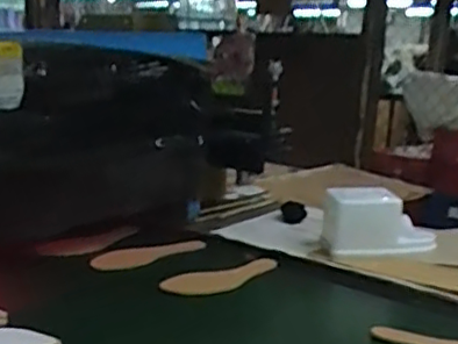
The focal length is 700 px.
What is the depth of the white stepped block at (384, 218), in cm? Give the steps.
Edge pixels: (320, 235), (436, 235)
Physical size: about 19.9 cm
Size in pixels = 436 - 320 = 116 px
Distance from the camera = focal length * physical size / size in pixels = 700 * 19.9 / 116 = 120.1 cm
